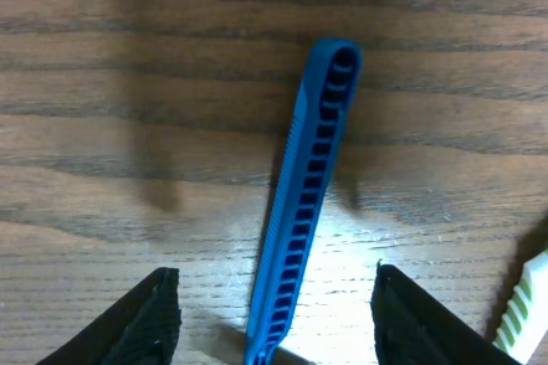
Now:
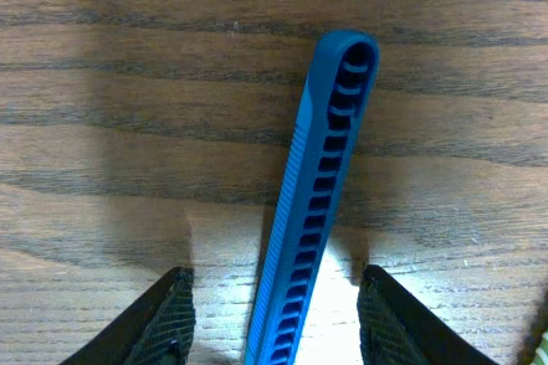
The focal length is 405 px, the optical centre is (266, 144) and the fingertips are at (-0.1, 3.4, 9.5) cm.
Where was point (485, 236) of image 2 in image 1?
[456, 214]
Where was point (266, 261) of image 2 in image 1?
[267, 235]
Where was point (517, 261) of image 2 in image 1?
[484, 237]
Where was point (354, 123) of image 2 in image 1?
[342, 114]
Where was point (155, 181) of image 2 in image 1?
[173, 166]
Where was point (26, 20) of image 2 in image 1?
[67, 28]
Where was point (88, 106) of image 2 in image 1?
[117, 100]
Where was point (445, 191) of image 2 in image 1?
[421, 175]
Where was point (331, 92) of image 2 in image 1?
[322, 88]
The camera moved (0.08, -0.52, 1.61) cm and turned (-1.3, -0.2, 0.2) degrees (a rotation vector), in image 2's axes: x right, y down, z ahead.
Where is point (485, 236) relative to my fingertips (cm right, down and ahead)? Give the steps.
Same point in image 1: (456, 214)
Lens distortion: small
With the camera's turn undone = (456, 214) rotated by (1.3, 0.2, -0.2) degrees = (457, 204)
Disparity in y = 204 - 236 = -32 px
Pixels from centre = 204 - 144 = 60 px
Depth = (focal length * move down - pixels from centre * move ahead) / disparity = (405 * (-0.52) - 60 * 1.61) / (-32) = (-210.6 - 96.6) / (-32) = -307.2 / (-32) = 9.6 cm
Right of the camera = (x - centre x) * depth / focal length = (485 - 266) * 9.6 / 405 = 5.2 cm
Down from the camera = (y - centre y) * depth / focal length = (236 - 144) * 9.6 / 405 = 2.2 cm
From the fingertips = (right, down, depth) - fingertips = (5.2, 2.2, 9.6) - (-0.1, 3.4, 9.5) = (5.3, -1.2, 0.1) cm
Is that point where the fingertips would close? no
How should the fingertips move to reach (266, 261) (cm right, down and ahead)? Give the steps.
Same point in image 1: (267, 235)
Lens distortion: small
With the camera's turn undone = (267, 235) rotated by (1.3, 0.2, -0.2) degrees = (269, 225)
Disparity in y = 225 - 261 = -36 px
Pixels from centre = 225 - 144 = 81 px
Depth = (focal length * move down - pixels from centre * move ahead) / disparity = (405 * (-0.52) - 81 * 1.61) / (-36) = (-210.6 - 130.41) / (-36) = -341.01 / (-36) = 9.5 cm
Right of the camera = (x - centre x) * depth / focal length = (266 - 266) * 9.5 / 405 = 0.0 cm
Down from the camera = (y - centre y) * depth / focal length = (261 - 144) * 9.5 / 405 = 2.7 cm
From the fingertips = (right, down, depth) - fingertips = (0.0, 2.7, 9.5) - (-0.1, 3.4, 9.5) = (0.1, -0.7, 0.0) cm
Is that point where the fingertips would close? yes
